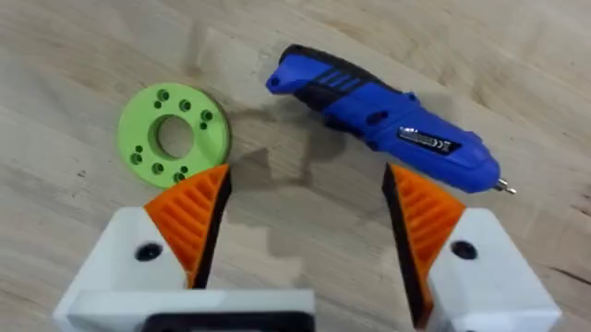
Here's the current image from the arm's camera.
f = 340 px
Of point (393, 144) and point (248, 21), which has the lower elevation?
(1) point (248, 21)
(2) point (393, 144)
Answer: 1
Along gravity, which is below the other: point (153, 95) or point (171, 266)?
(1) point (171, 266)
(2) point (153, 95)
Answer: 2
